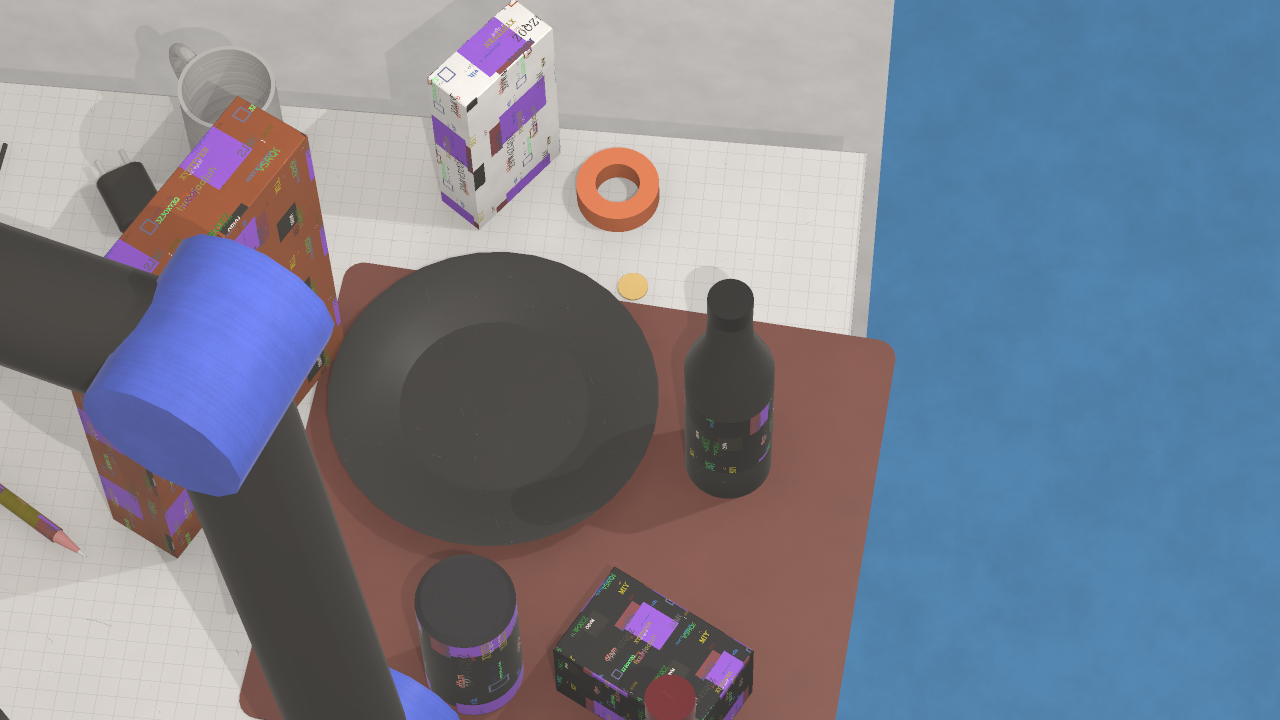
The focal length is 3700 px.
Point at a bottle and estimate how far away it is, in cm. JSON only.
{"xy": [729, 397], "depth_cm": 242.6}
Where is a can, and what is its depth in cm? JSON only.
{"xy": [470, 633], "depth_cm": 237.7}
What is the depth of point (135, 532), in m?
2.547
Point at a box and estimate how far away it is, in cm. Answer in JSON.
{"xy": [495, 113], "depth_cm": 255.4}
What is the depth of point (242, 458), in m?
1.872
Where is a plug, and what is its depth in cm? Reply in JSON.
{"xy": [125, 190], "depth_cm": 265.5}
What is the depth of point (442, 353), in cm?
260.6
